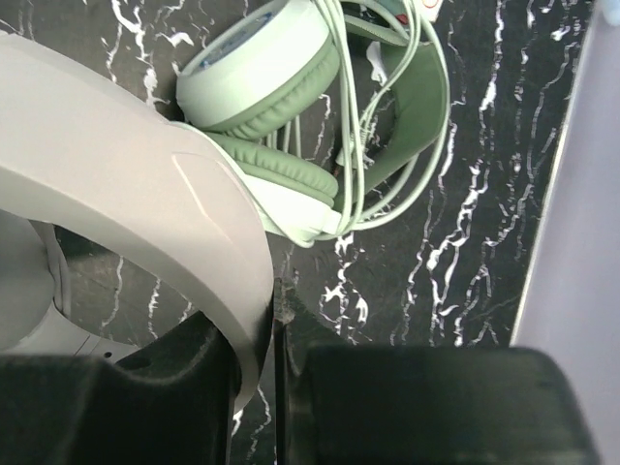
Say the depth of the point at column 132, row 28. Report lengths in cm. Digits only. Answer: 26.4
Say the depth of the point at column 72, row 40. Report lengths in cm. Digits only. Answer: 25.0
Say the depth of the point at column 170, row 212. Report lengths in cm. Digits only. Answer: 8.0
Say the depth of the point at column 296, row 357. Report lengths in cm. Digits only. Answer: 7.3
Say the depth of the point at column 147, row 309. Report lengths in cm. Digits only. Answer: 31.0
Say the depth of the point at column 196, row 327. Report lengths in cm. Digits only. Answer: 9.3
